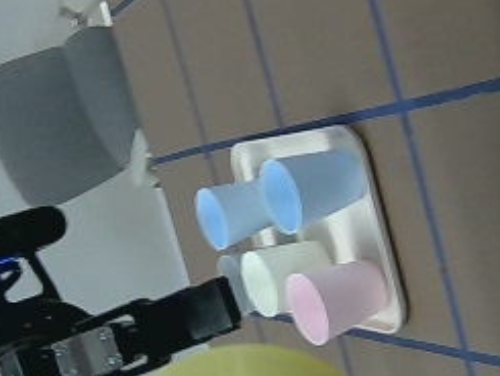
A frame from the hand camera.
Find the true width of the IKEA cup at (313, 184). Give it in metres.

0.064 metres

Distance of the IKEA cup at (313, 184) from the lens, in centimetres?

92.0 centimetres

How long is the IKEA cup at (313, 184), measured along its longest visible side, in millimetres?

106 millimetres

